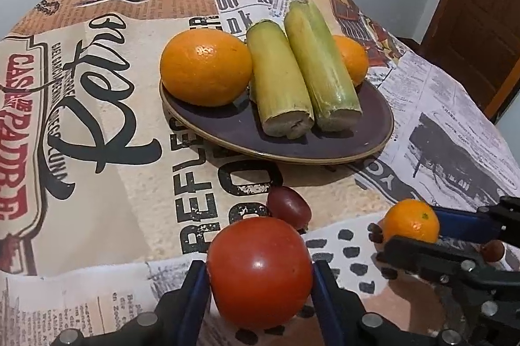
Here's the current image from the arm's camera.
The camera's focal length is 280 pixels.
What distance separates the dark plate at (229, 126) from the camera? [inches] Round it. 7 in
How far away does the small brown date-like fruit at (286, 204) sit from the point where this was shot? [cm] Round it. 15 cm
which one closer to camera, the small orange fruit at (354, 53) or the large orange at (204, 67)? The large orange
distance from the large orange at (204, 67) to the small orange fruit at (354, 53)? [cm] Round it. 14 cm
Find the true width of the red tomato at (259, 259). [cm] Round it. 4 cm
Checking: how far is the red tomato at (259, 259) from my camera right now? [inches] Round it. 4 in
